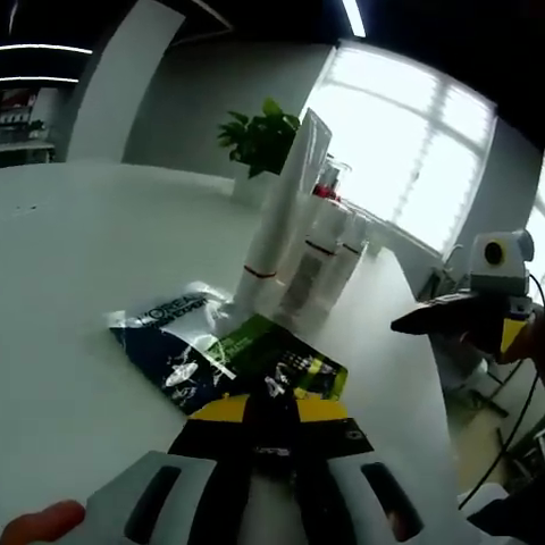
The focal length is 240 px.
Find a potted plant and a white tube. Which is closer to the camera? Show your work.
Potted plant: pixel (260, 141), depth ≈ 61.6 cm
White tube: pixel (291, 192), depth ≈ 18.7 cm
Comparison: 18.7 < 61.6
Closer: white tube
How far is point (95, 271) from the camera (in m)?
0.185
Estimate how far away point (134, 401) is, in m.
0.109
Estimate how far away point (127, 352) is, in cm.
12.9
